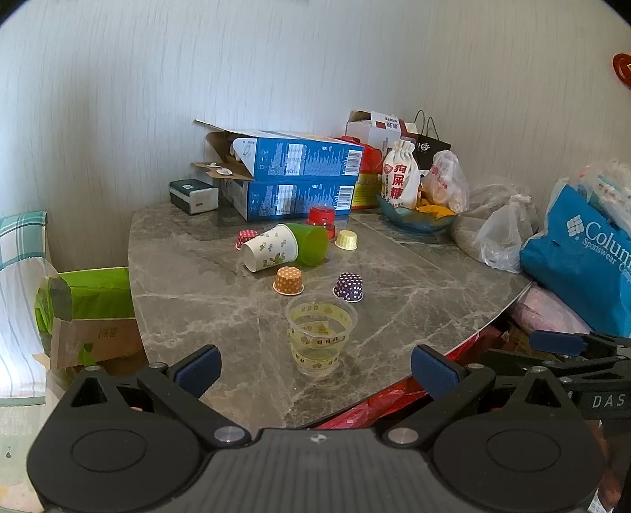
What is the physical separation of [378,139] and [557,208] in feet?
2.032

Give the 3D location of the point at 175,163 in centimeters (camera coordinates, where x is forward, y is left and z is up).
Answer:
(71.4, 39.1, 33.1)

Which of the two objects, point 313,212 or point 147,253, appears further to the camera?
point 313,212

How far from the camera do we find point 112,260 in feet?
2.376

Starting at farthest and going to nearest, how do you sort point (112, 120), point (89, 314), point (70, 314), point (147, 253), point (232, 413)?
point (112, 120), point (147, 253), point (89, 314), point (70, 314), point (232, 413)

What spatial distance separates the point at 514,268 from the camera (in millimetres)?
639

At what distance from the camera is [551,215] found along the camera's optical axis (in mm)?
580

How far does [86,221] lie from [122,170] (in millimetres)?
179

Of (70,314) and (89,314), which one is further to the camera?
(89,314)

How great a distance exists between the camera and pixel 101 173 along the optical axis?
1.963 ft

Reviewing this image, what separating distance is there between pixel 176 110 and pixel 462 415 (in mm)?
865

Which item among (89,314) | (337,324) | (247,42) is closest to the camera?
(337,324)

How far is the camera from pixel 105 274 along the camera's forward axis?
470mm

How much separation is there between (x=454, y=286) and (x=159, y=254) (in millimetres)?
574

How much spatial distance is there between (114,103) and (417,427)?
34.32 inches

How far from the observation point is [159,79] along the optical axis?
0.561 m

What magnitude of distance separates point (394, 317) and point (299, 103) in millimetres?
753

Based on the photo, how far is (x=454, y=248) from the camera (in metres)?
0.716

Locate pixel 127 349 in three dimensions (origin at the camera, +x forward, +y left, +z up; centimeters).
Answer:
(50.5, 38.3, -13.9)

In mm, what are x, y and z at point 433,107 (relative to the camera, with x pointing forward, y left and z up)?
(1019, -502, 740)

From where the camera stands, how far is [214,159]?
0.769m

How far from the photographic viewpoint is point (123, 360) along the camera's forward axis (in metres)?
0.507
